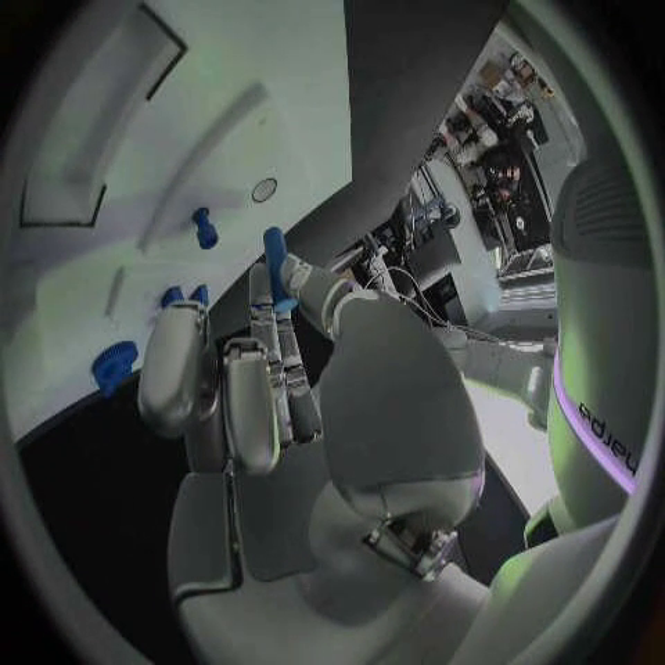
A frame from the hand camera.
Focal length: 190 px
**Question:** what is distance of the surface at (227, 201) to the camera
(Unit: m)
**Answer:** The camera is 0.109 m from the surface at (227, 201).

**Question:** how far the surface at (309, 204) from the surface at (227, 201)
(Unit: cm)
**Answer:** 11.2 cm

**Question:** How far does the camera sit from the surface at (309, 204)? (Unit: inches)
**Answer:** About 7.8 in.

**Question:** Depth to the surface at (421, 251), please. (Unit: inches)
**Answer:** 56.6 in.

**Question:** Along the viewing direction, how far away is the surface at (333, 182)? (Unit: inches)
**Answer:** Estimated at 7.3 in.

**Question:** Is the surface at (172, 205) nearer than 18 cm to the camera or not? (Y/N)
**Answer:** Y.

